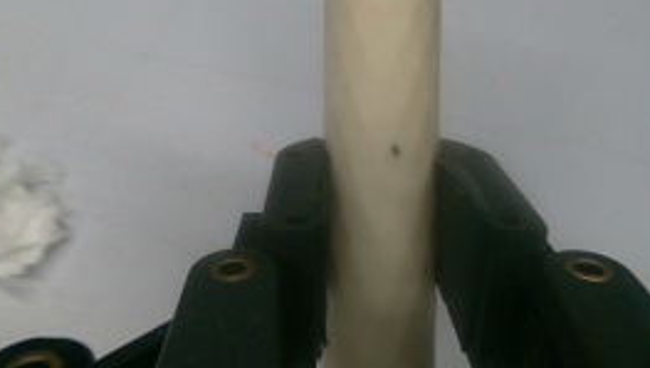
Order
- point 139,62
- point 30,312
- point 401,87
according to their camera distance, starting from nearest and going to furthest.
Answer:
point 401,87 < point 30,312 < point 139,62

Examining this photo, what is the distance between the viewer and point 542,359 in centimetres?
7.3

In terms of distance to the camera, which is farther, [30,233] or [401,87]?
[30,233]

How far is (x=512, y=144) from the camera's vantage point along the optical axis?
0.652ft

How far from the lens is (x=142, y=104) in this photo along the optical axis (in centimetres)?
20.8

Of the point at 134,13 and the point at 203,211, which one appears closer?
the point at 203,211

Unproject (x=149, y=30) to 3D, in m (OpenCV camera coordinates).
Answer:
(-0.075, -0.066, 0.231)

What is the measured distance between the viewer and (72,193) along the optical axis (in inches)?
7.35

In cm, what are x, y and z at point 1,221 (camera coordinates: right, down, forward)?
(-10.8, 1.2, 18.1)

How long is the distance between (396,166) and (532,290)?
2.9cm

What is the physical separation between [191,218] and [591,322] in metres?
0.142

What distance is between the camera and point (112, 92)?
8.33 inches

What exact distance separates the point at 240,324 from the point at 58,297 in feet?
0.417

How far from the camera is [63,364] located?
61 millimetres

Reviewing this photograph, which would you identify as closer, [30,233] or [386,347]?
[386,347]

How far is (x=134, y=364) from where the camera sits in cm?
6.9

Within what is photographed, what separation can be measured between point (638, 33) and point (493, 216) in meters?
0.205

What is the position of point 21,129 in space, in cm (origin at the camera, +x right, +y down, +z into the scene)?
(-11.3, -2.0, 20.1)

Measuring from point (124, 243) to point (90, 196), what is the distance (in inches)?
0.93

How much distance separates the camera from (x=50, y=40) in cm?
22.7

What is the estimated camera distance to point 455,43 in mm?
227

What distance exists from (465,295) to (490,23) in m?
0.184

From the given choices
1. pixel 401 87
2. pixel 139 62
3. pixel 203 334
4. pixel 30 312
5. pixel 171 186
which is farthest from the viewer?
pixel 139 62
